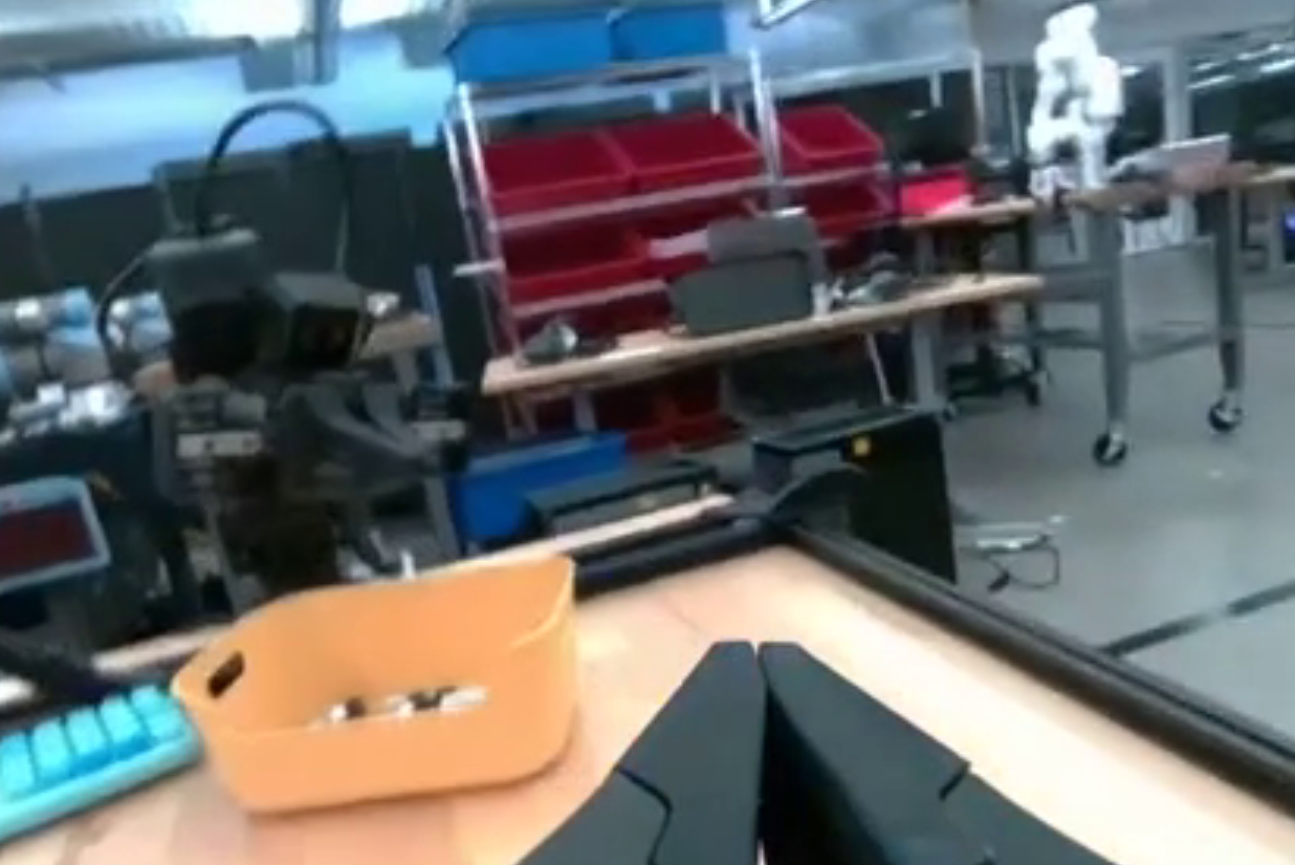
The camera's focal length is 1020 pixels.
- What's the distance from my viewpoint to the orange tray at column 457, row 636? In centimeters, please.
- Roughly 59.7 centimeters.
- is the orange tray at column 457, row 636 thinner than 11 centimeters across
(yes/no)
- No.
